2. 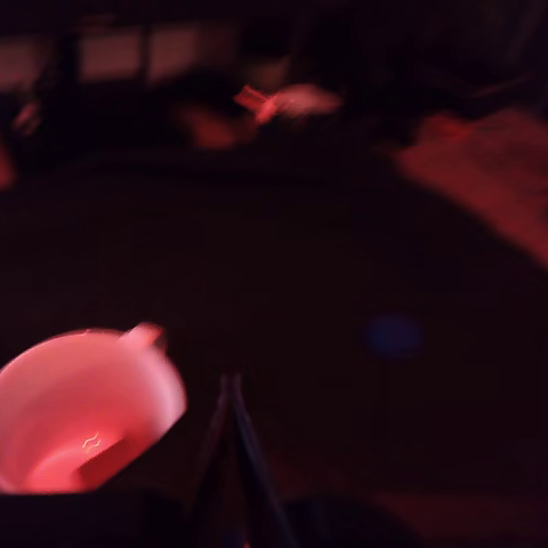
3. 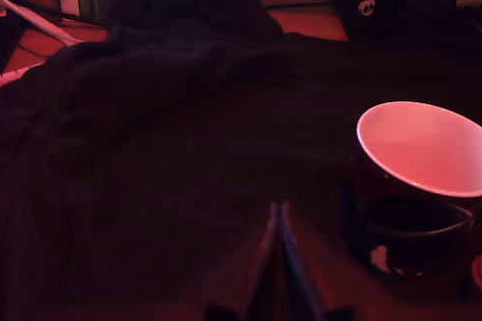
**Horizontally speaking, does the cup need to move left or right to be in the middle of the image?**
left

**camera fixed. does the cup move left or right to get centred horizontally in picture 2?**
right

